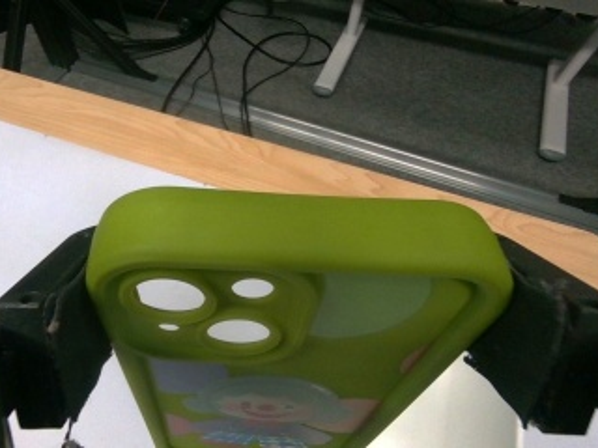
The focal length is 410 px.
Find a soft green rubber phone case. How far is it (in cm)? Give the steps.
Position in the image: (292, 307)
Edges: (101, 318), (494, 318)
Apparent span = 494 - 101 = 393 px
Physical span ≈ 7.3 cm
Depth = focal length · physical span / apparent span = 410 · 7.3 / 393 = 7.6 cm
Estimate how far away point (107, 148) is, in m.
0.477
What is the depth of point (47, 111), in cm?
51.1
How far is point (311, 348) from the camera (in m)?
0.086
